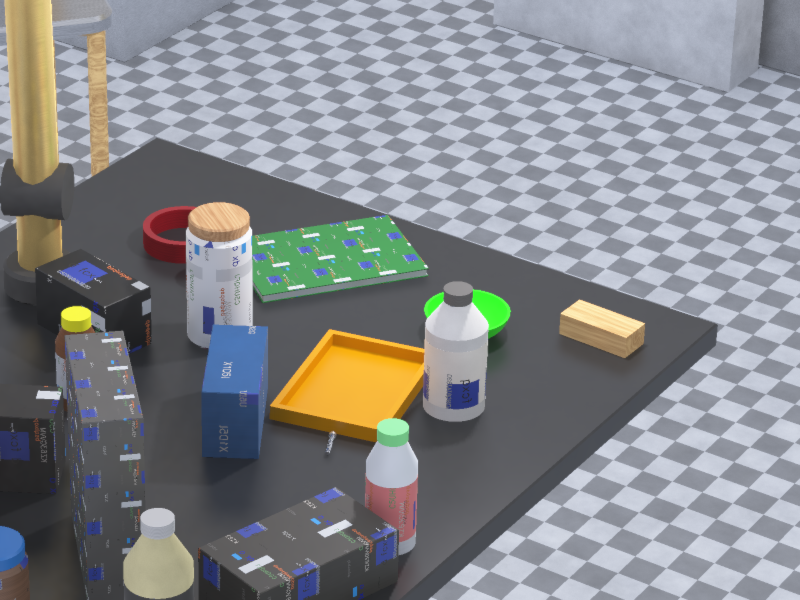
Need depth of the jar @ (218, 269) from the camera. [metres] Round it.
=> 3.1 m
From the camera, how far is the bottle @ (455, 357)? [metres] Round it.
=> 3.0 m
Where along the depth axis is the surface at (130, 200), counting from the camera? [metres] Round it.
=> 3.5 m
